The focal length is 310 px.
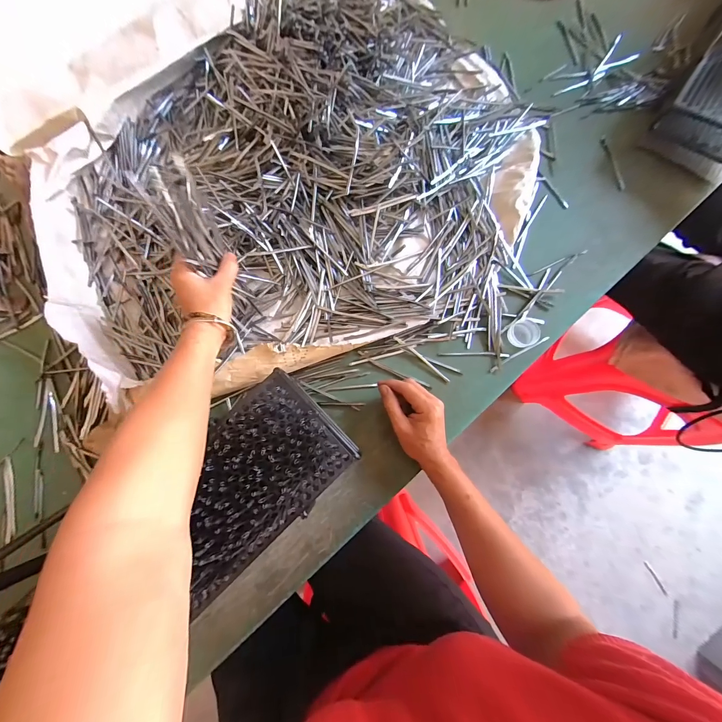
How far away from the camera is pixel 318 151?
1.538 feet

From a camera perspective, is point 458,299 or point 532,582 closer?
point 532,582

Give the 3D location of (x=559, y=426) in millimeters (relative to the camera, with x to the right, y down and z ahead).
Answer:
(688, 228, 1067)

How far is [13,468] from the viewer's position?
43.5 centimetres

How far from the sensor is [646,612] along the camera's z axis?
0.959 meters

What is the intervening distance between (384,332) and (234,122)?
410 millimetres

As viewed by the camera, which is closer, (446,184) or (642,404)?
(446,184)

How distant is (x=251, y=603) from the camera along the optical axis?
1.314ft

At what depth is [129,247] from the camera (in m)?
0.475

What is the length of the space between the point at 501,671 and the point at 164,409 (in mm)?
343

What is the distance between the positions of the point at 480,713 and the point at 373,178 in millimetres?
586

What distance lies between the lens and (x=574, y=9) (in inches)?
23.12

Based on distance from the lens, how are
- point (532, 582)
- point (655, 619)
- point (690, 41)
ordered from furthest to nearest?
point (655, 619) > point (690, 41) > point (532, 582)

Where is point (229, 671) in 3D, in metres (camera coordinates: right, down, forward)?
(-0.196, 0.461, 0.457)

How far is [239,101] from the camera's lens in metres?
0.461

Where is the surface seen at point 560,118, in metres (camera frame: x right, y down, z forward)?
(0.354, -0.432, 0.547)

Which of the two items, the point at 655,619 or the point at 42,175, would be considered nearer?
the point at 42,175

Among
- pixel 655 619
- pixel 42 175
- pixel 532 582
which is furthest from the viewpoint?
pixel 655 619

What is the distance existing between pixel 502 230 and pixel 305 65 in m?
0.382

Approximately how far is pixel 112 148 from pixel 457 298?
61.5 centimetres

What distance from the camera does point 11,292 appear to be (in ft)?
1.587

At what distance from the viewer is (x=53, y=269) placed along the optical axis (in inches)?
17.04

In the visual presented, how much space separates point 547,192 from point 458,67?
28.4 cm
